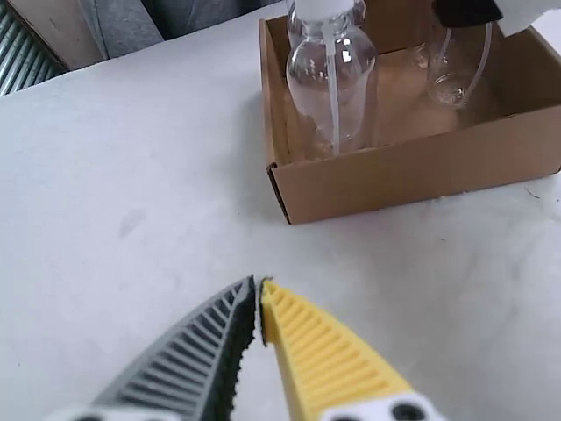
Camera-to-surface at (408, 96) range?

32.0 centimetres

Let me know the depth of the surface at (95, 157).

34.9 centimetres

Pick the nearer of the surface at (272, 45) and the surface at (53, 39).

the surface at (272, 45)

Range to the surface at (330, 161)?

21.9 centimetres

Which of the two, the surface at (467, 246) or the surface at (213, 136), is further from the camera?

the surface at (213, 136)

